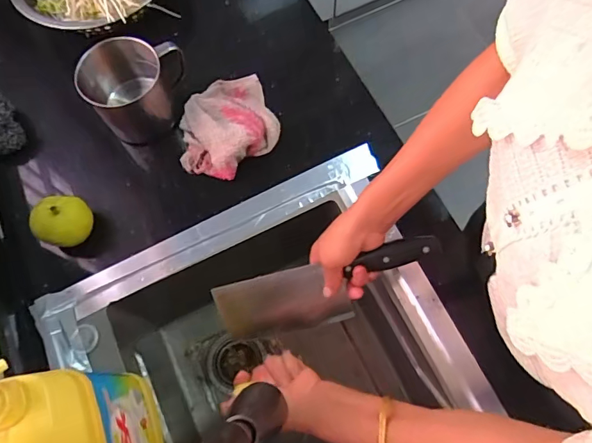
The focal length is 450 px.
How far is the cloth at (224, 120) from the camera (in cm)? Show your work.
Edge pixels: (230, 80), (230, 180)
True size ≈ 15.0 cm
Size in the image = 180 - 80 = 100 px
Depth = focal length × true size / size in the image = 450 × 15.0 / 100 = 67.5 cm
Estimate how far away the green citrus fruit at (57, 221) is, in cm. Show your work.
Edge pixels: (28, 221), (94, 221)
True size ≈ 9.0 cm
Size in the image = 94 - 28 = 66 px
Depth = focal length × true size / size in the image = 450 × 9.0 / 66 = 61.4 cm
